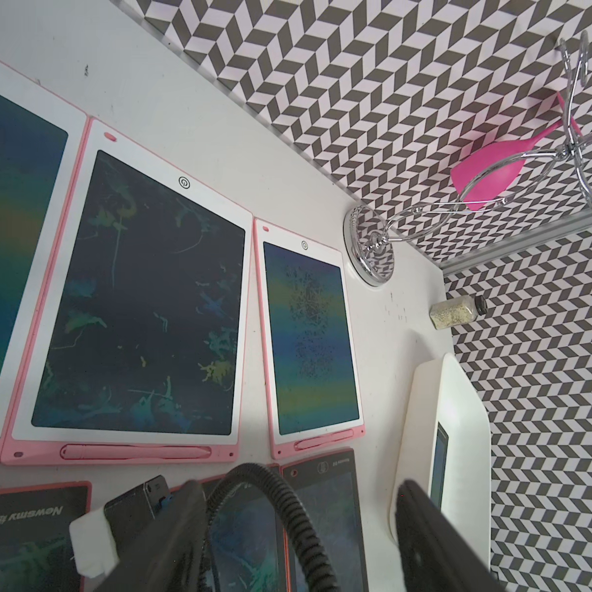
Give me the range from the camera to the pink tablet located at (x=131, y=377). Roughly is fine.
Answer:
The depth is 29 cm.
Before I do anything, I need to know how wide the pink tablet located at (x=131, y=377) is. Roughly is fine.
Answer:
Close to 19 cm.
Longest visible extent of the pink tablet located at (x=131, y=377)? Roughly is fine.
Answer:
My estimate is 29 cm.
